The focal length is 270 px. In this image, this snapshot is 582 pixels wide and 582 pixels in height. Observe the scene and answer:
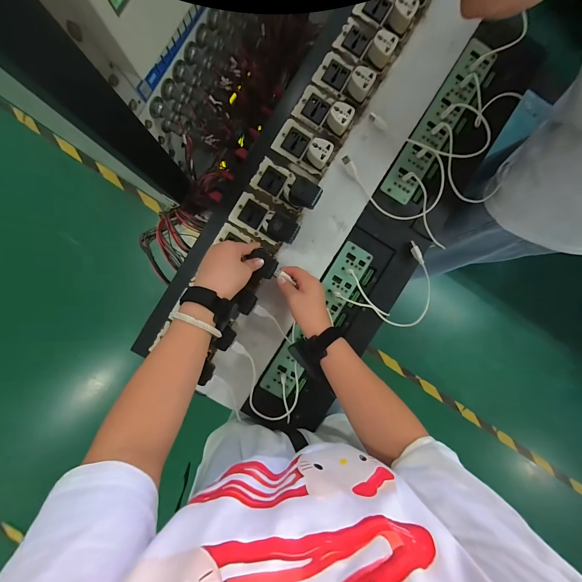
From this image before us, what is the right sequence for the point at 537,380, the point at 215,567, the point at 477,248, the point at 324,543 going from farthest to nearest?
the point at 537,380 → the point at 477,248 → the point at 324,543 → the point at 215,567

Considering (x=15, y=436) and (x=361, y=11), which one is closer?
(x=361, y=11)

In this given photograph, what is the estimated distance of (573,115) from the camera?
0.410 metres

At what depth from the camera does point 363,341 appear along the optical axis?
51.6 centimetres

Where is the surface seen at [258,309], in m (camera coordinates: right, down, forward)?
(-0.055, 0.030, 0.453)

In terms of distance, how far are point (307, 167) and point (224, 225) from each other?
7.31 inches

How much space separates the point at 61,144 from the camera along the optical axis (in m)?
1.175

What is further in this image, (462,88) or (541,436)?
(541,436)

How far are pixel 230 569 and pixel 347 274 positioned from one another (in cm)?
42.3

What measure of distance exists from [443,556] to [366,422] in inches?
6.65

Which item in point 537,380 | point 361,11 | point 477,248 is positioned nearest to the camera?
point 361,11

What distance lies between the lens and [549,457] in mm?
1489

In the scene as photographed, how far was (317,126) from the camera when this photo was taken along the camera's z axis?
488mm

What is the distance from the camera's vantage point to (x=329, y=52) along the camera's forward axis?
48.3cm

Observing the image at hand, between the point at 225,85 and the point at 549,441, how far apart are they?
84.93 inches

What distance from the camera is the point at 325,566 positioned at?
7.34 inches

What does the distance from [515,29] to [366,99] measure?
265mm

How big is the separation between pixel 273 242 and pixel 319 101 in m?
0.267

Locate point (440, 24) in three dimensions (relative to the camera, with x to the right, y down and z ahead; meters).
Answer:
(0.267, -0.478, 0.482)

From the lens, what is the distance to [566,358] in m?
1.285

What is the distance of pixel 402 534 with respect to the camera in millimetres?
206

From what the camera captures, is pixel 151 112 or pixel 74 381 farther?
pixel 74 381

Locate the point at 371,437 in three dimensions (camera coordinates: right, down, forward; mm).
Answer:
(107, 194, 357)
